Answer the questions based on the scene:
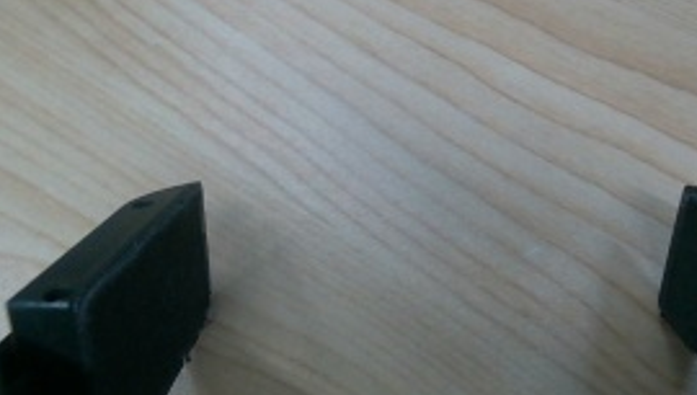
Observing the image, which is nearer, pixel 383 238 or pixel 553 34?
pixel 383 238

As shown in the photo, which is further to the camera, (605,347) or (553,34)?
(553,34)

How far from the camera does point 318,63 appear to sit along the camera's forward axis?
12.7 centimetres

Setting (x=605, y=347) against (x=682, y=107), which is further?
(x=682, y=107)

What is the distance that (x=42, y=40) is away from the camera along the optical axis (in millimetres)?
134

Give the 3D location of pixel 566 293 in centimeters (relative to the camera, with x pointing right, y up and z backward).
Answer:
(4.0, -1.7, -10.1)

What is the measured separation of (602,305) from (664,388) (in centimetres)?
1.6

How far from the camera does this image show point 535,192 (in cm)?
11.0

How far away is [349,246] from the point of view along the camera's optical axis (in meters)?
0.11

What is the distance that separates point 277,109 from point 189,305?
5.2 cm

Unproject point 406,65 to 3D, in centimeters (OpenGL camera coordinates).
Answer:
(1.3, 3.0, -12.5)

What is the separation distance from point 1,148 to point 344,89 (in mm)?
73

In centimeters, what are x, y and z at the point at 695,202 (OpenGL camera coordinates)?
(5.1, -0.1, -7.9)

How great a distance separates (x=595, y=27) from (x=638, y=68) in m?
0.01

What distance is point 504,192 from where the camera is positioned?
0.11 metres

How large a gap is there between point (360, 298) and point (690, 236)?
0.06 metres

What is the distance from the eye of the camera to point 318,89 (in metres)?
0.12

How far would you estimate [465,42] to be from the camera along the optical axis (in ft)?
0.42

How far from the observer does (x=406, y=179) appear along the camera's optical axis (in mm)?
112

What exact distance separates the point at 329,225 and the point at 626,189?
59mm

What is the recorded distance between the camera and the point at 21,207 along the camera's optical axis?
4.50 inches
